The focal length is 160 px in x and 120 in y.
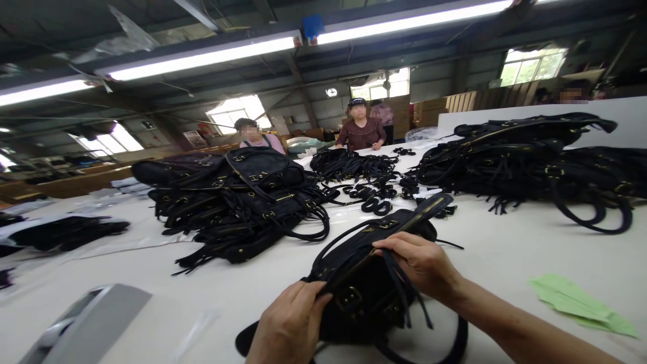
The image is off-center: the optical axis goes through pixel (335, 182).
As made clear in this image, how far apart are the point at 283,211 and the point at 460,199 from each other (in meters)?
0.651

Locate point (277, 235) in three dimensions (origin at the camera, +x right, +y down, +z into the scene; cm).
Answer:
(-19.1, 23.5, 52.5)

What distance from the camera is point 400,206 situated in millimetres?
595

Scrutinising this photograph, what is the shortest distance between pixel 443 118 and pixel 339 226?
1578 millimetres

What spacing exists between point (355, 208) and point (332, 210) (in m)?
0.097

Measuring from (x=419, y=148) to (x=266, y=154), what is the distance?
122.6cm

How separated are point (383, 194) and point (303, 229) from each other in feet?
1.178

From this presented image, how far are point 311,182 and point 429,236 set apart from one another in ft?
1.829

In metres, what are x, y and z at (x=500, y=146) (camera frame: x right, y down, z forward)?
(0.538, -0.154, 0.514)

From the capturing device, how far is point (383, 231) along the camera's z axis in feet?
1.035

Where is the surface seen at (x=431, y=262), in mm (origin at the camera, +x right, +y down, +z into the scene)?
(120, 132, 196)

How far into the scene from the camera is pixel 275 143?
5.090 ft

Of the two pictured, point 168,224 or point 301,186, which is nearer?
point 301,186

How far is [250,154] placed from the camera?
0.689 meters

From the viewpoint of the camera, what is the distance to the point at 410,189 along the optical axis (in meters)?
0.647

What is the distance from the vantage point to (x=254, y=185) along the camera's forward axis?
55.2cm

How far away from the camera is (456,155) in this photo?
23.29 inches

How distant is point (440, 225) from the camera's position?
483 mm

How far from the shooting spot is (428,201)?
0.342 metres
